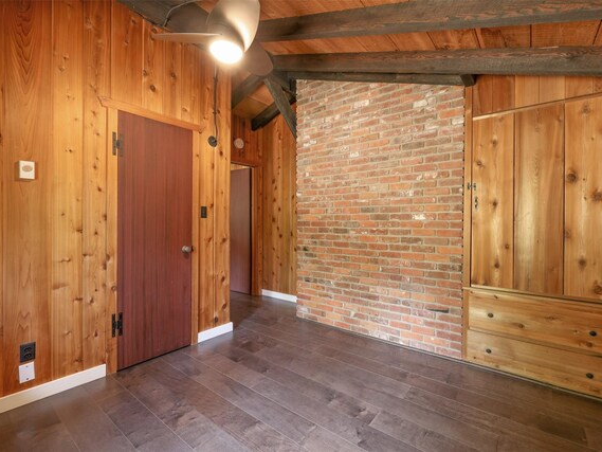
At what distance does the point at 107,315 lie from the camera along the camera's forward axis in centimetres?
228

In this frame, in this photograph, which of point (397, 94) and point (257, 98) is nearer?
point (397, 94)

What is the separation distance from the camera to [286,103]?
12.0 feet

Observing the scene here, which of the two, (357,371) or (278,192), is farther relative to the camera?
(278,192)

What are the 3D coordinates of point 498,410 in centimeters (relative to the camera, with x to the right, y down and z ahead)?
(130, 120, 174)

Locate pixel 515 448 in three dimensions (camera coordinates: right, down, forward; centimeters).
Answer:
(117, 121, 144)

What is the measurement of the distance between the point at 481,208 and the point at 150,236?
288cm

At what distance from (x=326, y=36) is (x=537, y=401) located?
305 centimetres

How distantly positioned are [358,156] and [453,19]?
4.93ft

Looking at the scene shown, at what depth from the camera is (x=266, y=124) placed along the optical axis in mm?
4682

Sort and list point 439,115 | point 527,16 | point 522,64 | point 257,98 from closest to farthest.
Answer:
point 527,16, point 522,64, point 439,115, point 257,98

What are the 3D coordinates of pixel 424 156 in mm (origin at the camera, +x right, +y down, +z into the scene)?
(1182, -664, 2566)

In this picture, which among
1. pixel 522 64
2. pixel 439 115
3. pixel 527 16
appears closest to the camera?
pixel 527 16

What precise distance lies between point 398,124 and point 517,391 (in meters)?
2.44

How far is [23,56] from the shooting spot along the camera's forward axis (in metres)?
1.90

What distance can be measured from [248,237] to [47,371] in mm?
3094

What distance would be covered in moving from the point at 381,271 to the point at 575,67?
2138 mm

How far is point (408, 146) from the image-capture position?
2.66 meters

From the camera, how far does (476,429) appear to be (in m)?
1.59

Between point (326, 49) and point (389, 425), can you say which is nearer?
point (389, 425)

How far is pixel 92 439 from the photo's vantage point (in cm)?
162

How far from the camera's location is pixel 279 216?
14.9 feet

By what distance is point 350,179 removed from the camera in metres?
3.10
